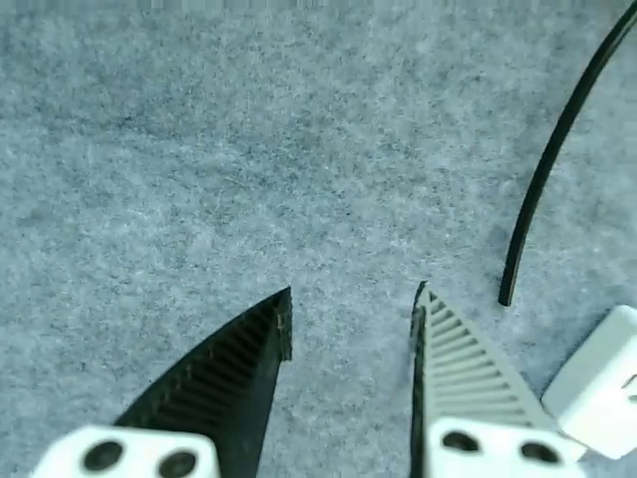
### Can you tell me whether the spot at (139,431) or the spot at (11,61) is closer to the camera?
spot at (139,431)

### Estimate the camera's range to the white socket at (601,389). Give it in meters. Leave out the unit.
0.158

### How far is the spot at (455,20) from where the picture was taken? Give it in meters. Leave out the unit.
0.139

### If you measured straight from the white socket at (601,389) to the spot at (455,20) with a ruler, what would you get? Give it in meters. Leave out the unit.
0.134

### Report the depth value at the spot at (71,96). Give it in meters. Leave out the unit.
0.148

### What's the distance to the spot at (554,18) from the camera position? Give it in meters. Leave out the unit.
0.138

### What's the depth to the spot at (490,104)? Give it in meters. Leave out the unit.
0.144

